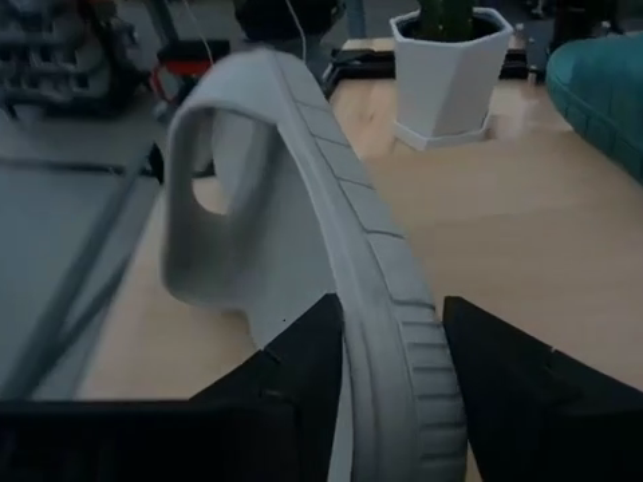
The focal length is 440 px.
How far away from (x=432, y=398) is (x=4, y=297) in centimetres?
208.1

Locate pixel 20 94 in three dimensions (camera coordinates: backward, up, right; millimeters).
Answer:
(-3110, 1006, -2055)

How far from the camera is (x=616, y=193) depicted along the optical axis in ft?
0.82

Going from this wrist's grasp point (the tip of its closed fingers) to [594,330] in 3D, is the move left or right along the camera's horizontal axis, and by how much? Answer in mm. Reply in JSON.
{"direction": "right", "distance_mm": 111}

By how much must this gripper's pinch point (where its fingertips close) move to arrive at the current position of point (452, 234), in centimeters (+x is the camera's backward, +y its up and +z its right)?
(-14.4, 2.4, 5.9)

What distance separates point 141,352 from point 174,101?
3109mm

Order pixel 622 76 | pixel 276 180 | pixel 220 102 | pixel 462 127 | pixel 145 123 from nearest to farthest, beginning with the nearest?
pixel 220 102, pixel 276 180, pixel 622 76, pixel 462 127, pixel 145 123

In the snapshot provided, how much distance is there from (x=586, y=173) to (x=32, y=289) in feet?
6.53

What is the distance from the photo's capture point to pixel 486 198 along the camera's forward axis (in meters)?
0.27

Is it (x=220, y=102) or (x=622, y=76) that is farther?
(x=622, y=76)

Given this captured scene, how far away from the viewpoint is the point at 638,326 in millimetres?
191

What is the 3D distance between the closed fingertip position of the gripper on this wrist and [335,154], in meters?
0.05

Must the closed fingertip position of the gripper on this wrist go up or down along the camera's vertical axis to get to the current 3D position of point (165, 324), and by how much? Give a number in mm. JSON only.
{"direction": "down", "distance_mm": 26}

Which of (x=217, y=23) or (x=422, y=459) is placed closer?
(x=422, y=459)

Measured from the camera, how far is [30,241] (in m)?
2.01

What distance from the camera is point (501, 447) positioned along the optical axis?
0.07 m

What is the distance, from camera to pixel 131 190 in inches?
87.28

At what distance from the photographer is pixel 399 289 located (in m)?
0.10

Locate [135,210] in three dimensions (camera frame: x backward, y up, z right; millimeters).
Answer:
(-2076, 140, -857)

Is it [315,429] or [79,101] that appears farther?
[79,101]

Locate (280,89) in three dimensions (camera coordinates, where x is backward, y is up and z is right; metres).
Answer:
(-0.144, 0.050, -0.013)

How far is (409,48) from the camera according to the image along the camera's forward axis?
484 millimetres

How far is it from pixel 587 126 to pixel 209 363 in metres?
0.28

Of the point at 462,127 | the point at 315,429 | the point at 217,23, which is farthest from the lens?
the point at 217,23

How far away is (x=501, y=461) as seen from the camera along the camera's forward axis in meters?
0.07

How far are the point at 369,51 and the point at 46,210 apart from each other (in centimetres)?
198.7

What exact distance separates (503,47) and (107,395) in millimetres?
503
